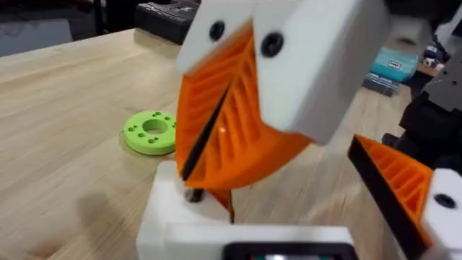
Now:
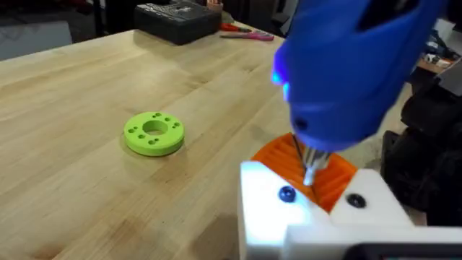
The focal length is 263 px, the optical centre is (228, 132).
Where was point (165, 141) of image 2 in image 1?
[165, 140]
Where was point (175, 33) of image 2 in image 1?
[176, 32]
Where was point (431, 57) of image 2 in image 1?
[430, 61]
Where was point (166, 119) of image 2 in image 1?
[166, 118]
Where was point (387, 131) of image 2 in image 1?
[386, 134]
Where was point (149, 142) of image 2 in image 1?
[149, 141]
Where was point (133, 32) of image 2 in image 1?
[133, 31]
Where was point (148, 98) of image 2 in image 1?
[148, 97]
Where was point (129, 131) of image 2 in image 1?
[129, 129]
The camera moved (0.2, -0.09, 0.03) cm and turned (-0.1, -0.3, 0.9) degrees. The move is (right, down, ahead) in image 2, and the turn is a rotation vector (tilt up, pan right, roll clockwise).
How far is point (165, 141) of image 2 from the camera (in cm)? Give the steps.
In image 1: (165, 140)
Lens distortion: small
Without the rotation = (165, 140) rotated by (0.1, 0.3, -0.9) degrees = (167, 141)
Parallax in x = 167 - 165 = 2 px, too small to triangulate
Depth ~ 38.0 cm
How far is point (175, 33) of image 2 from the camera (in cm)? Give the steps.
In image 1: (176, 32)
Lens distortion: small
Without the rotation = (176, 32) rotated by (0.1, 0.3, -0.9) degrees = (176, 32)
Parallax in x = 176 - 175 = 1 px, too small to triangulate
Depth ~ 69.9 cm
